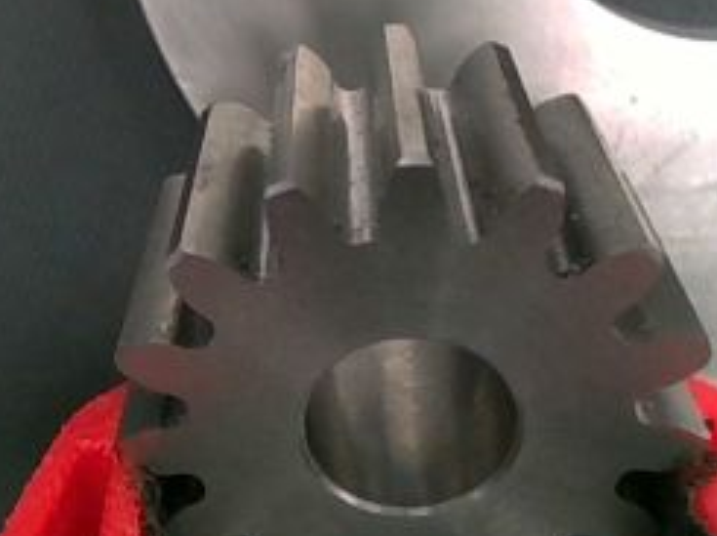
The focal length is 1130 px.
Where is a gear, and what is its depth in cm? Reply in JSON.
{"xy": [414, 329], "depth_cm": 7.5}
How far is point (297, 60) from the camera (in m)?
0.096
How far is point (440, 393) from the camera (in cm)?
8.9
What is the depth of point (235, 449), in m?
0.080
